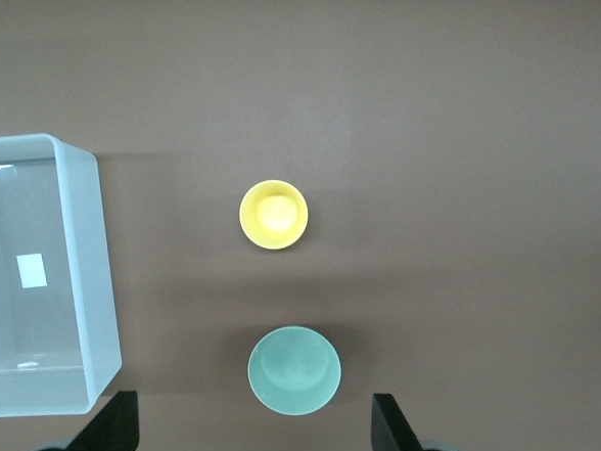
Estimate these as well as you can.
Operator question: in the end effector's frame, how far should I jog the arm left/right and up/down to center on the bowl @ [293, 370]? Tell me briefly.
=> Go 2.6 centimeters to the right and 13.8 centimeters down.
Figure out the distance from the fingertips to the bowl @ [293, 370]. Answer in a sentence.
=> The separation between the fingertips and the bowl @ [293, 370] measures 39.8 centimeters.
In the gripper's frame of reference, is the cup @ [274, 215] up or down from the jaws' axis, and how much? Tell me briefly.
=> It's 7.6 centimeters up in the gripper's frame.
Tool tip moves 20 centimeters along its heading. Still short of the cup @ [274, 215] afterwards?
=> Yes
